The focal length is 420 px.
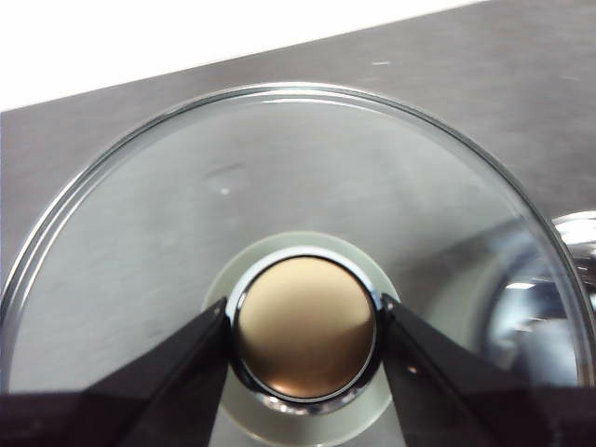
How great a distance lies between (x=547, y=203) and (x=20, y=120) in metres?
0.59

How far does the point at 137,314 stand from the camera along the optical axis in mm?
404

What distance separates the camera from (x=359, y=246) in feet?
1.42

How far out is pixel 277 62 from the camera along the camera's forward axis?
520mm

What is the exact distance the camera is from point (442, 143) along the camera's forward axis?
0.648 feet

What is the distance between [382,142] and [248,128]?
152 millimetres

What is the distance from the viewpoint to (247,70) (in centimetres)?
51.6

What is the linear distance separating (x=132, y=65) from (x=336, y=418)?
0.47 m

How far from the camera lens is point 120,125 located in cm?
48.6

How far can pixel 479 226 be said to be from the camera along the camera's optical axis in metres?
0.43

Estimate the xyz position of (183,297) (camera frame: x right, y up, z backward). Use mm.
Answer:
(-117, -71, -410)

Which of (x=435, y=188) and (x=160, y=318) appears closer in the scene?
(x=160, y=318)

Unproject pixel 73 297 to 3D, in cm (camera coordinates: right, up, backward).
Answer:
(-22.4, -7.1, -41.0)

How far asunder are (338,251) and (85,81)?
46.6 centimetres

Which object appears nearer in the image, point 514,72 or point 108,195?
point 108,195

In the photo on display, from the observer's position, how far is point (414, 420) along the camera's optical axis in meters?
0.10

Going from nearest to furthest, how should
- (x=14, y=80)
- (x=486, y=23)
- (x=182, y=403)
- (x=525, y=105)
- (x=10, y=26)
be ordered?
(x=182, y=403), (x=10, y=26), (x=14, y=80), (x=525, y=105), (x=486, y=23)

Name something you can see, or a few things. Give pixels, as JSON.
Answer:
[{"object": "glass lid", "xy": [185, 204]}]
